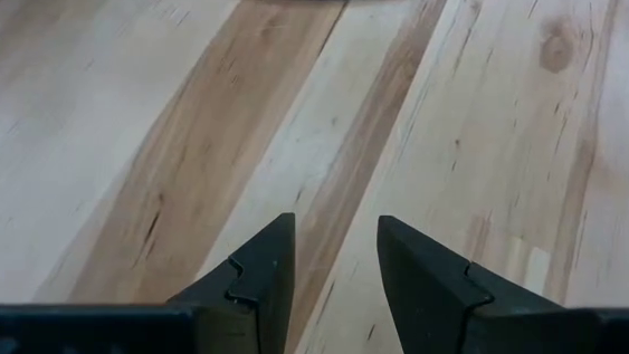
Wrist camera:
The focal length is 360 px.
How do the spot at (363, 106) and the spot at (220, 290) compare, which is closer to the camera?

spot at (220, 290)

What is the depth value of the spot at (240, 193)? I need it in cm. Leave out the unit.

14.2

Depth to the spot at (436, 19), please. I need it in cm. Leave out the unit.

18.2

